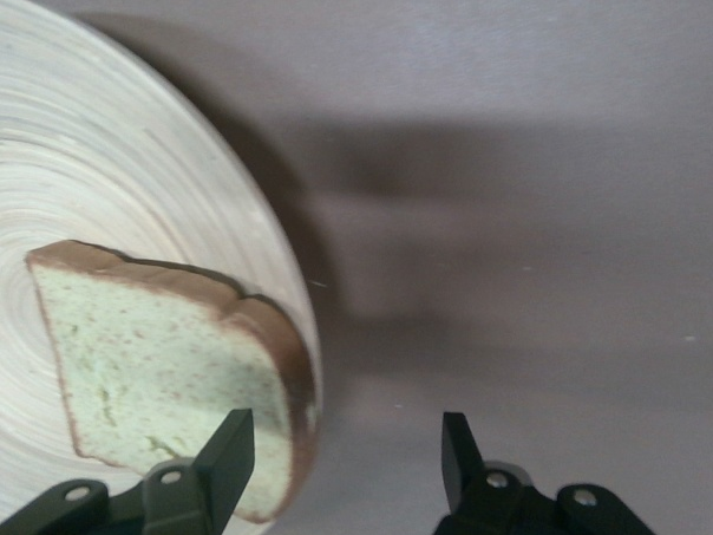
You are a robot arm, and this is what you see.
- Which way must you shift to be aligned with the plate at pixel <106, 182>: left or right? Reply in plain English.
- Pretty sure it's left.
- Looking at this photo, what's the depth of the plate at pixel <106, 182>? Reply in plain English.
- Roughly 198 mm from the viewpoint.
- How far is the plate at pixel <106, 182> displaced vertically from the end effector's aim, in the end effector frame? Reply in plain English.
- Looks like 92 mm up.
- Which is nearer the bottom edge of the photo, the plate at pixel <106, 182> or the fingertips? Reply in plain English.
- The fingertips are closer to the bottom edge than the plate at pixel <106, 182>.
